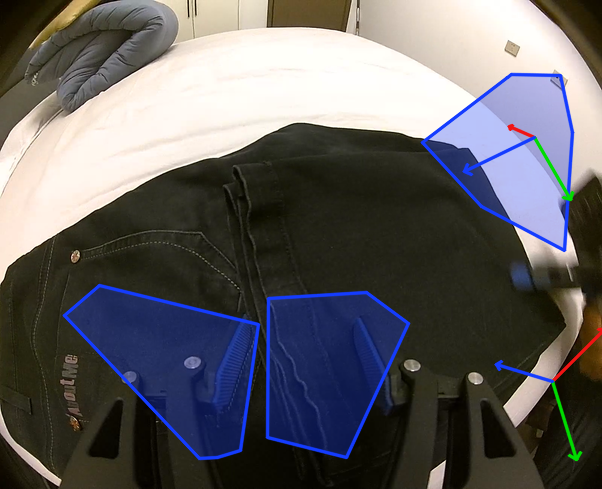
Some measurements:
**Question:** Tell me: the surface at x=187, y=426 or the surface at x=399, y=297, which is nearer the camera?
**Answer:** surface at x=187, y=426

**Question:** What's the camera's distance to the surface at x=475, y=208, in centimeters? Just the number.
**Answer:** 16.1

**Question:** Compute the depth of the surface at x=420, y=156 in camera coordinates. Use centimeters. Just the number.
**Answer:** 17.1

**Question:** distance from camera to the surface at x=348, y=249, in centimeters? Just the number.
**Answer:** 13.7

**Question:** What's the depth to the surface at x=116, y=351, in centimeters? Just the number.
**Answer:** 10.3

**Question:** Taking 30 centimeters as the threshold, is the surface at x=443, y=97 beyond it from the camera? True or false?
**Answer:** True

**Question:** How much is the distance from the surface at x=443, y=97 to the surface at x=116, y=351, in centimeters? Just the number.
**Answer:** 68.6

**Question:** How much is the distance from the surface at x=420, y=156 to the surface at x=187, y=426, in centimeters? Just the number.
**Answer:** 23.0

